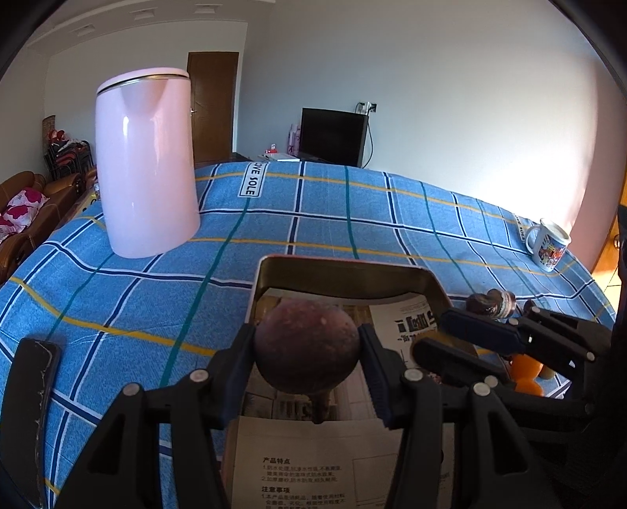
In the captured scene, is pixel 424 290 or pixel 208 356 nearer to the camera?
pixel 208 356

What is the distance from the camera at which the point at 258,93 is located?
2.86 metres

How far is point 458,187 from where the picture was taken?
117.7 cm

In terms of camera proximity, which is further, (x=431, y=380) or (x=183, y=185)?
(x=183, y=185)

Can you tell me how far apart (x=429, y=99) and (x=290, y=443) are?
1.65 metres

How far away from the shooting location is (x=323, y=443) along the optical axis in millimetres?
110

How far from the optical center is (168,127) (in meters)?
0.20

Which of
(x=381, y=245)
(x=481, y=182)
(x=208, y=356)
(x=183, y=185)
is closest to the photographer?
(x=208, y=356)

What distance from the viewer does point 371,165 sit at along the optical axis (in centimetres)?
168.0

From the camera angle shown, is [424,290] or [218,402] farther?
[424,290]

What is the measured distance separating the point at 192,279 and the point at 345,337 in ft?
0.59

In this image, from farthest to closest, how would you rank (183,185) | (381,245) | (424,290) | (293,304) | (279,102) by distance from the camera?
(279,102), (381,245), (183,185), (424,290), (293,304)

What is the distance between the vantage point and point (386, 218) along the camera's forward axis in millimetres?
374

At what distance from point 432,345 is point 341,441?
0.08 metres

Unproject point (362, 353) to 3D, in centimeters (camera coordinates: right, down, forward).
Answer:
(2.2, 4.3, 9.8)

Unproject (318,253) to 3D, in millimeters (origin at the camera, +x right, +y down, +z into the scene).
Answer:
(6, -1, 278)

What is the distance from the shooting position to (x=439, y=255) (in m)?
0.32

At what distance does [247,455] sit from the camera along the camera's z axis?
96mm

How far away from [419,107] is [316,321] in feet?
5.29

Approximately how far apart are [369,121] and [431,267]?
1.65 m

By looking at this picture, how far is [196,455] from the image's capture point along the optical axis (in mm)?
39

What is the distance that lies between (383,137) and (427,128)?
1.217 ft

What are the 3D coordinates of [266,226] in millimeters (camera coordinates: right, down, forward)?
(-63, -38, 322)
